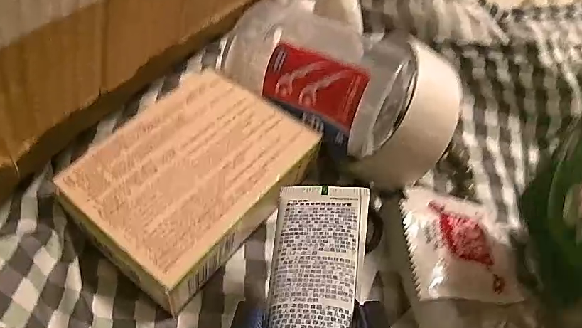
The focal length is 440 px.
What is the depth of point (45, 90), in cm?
13.6
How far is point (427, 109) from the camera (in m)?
0.192
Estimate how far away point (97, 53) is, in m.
0.151
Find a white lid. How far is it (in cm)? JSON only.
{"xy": [424, 132], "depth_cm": 19.5}
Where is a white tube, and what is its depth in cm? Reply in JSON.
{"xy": [322, 222], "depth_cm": 13.8}
